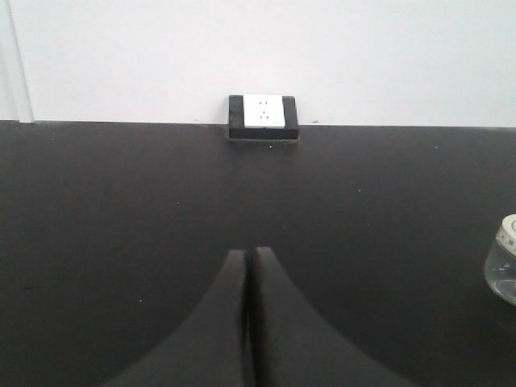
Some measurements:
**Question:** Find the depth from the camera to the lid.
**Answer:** 42.1 centimetres.

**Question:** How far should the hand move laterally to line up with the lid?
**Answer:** Right by 27.4 centimetres.

